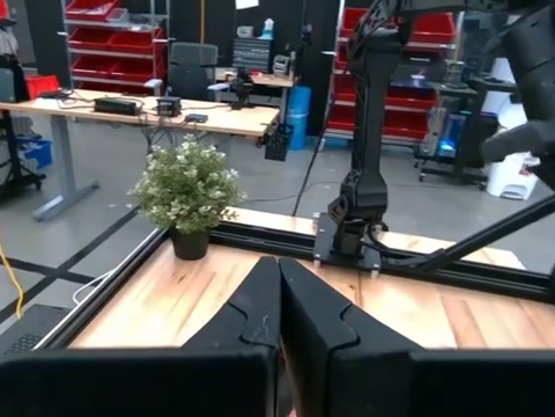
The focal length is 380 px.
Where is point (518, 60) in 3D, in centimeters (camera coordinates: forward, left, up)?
(37.6, -22.8, 14.1)

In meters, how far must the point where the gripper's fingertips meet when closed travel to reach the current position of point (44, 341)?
0.498

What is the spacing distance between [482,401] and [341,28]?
15.705ft

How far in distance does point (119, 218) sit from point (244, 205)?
37.34 inches

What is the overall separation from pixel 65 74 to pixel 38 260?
3827 millimetres

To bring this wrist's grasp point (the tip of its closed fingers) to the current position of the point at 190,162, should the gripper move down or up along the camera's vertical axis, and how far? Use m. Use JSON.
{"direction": "up", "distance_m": 0.095}

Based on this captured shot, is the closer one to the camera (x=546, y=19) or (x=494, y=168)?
(x=546, y=19)

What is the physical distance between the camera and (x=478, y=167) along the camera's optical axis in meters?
3.860

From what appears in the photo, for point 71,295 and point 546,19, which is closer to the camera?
point 546,19

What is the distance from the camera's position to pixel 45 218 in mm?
2490

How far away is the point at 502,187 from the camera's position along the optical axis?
3632 millimetres

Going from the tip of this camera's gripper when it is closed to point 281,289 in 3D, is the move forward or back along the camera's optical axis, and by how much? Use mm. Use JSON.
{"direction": "back", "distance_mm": 26}

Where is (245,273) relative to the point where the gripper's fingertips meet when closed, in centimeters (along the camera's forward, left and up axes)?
(56.7, 5.9, -9.9)

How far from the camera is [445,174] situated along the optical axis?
3.919 meters

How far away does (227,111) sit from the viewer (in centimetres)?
240.5

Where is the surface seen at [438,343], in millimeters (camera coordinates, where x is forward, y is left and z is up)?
(570, -236, -199)

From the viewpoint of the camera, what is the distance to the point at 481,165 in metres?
3.843

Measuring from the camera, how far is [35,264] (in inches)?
78.99

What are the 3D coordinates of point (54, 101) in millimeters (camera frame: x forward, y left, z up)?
(2199, 1381, 664)

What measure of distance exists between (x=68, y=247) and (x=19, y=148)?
1.125 meters

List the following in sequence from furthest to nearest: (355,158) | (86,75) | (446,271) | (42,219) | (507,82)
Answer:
(86,75)
(507,82)
(42,219)
(446,271)
(355,158)

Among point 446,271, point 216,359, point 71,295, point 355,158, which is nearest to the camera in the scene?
point 216,359

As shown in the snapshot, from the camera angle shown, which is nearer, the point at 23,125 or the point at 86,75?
the point at 23,125

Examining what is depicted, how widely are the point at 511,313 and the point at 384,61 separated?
0.465 meters

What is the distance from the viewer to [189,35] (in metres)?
4.779

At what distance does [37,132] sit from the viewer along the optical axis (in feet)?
11.224

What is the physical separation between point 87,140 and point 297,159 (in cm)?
242.3
